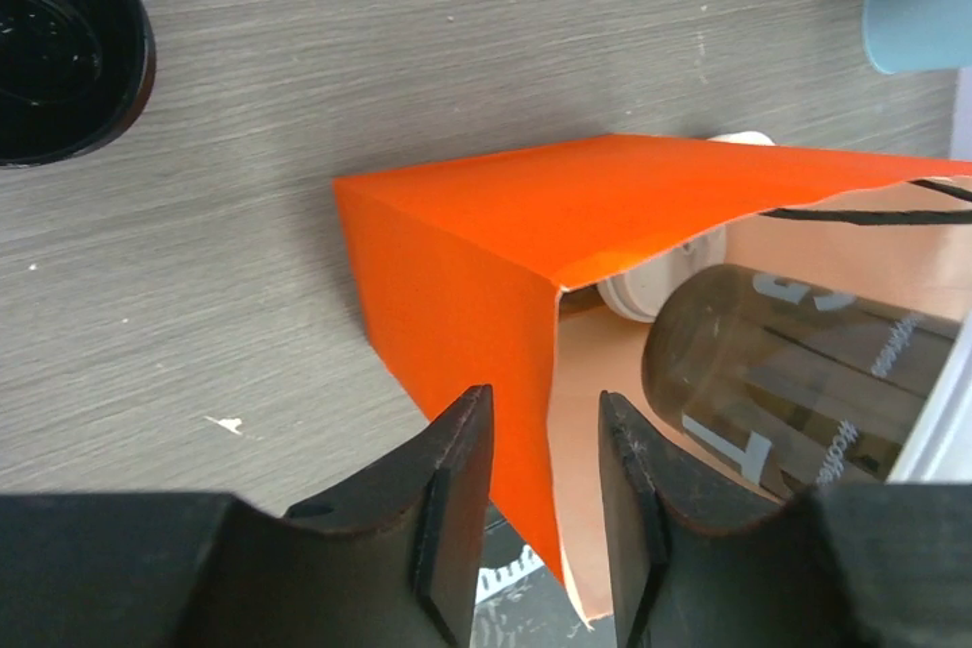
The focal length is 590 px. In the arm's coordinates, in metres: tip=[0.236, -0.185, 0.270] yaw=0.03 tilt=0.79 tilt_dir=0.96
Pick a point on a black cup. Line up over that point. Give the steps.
Black cup: pixel (66, 47)
Going straight down, the gripper lands at: (514, 379)
Gap right in the picture ≈ -0.112 m
Gap up in the picture ≈ 0.111 m
Picture right, in the arm's axes = (cos(yaw), sin(yaw)) = (cos(0.03), sin(0.03)) = (1.000, 0.030)
Picture up, in the arm's axes = (-sin(yaw), cos(yaw)) = (-0.030, 1.000)
Move = gap right · picture right + gap up · picture up = -0.112 · (1.000, 0.030) + 0.111 · (-0.030, 1.000) = (-0.115, 0.108) m
Target = tip + move = (0.236, -0.185) + (-0.115, 0.108) = (0.121, -0.077) m
Distance to move = √((-0.115)² + 0.108²) = 0.158 m
Lined up to begin with (within 0.02 m)? 0.158 ≥ 0.02, so no
